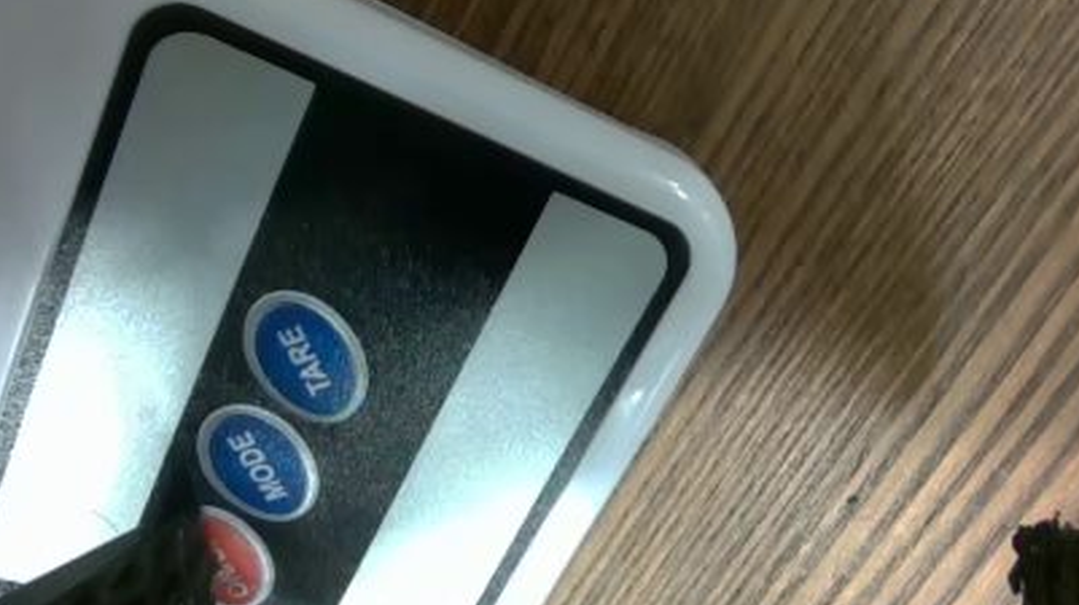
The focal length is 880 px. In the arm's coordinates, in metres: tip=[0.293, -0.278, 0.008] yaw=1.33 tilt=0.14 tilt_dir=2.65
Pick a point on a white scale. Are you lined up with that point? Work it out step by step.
White scale: at (47, 176)
Spot straight below the gripper: (625, 459)
Offset right in the image ≈ -0.053 m
Offset up in the image ≈ 0.044 m
Image right, in the arm's axes = (cos(yaw), sin(yaw)) = (cos(1.33), sin(1.33)) = (0.238, 0.971)
Image up, in the arm's axes = (-sin(yaw), cos(yaw)) = (-0.971, 0.238)
Move = offset right × image right + offset up × image up = -0.053 × (0.238, 0.971) + 0.044 × (-0.971, 0.238) = (-0.055, -0.041) m
New position = tip + move = (0.293, -0.278) + (-0.055, -0.041) = (0.238, -0.319) m
Length of the move = √((-0.055)² + (-0.041)²) = 0.069 m
Lined up (within 0.02 m)? 0.069 ≥ 0.02, so no
